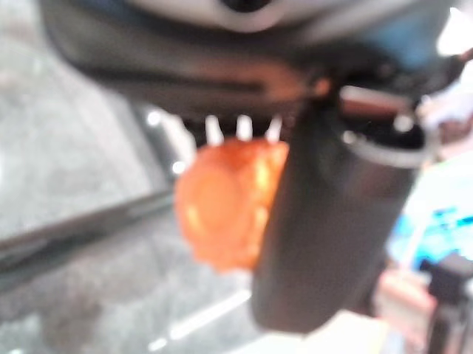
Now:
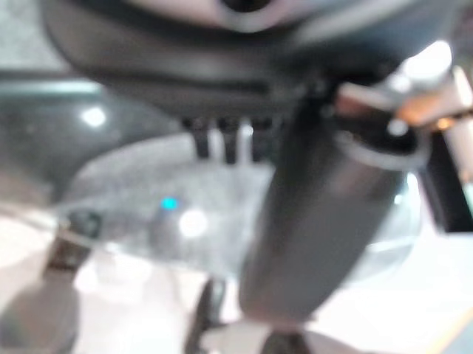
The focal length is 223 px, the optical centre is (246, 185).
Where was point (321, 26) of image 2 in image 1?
on the gripper
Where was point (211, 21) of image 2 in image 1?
on the gripper
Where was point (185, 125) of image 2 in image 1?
on the gripper
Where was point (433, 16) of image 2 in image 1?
on the gripper
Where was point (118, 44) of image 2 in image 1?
on the gripper
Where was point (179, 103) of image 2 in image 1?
on the gripper
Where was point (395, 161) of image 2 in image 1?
on the gripper
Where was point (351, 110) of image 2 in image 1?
on the gripper
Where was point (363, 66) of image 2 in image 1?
on the gripper
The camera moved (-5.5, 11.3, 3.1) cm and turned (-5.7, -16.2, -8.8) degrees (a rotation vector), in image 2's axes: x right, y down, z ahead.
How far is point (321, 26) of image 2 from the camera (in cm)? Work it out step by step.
Same point in image 1: it moves with the camera, so can't triangulate
Depth ≈ 4.8 cm
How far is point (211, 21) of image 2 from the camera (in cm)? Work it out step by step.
Same point in image 1: it moves with the camera, so can't triangulate
Depth ≈ 4.6 cm
